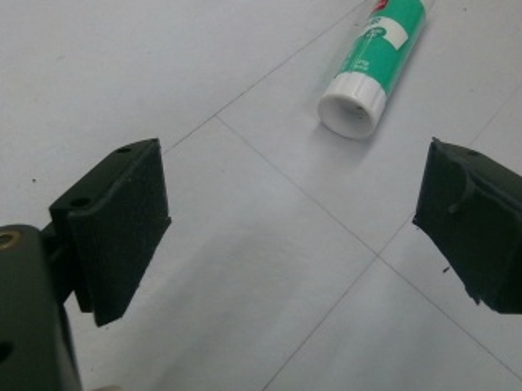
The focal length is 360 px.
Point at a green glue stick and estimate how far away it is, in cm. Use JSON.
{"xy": [359, 92], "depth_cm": 13.8}
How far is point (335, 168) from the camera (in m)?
0.15
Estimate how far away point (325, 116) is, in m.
0.15
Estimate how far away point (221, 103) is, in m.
0.17
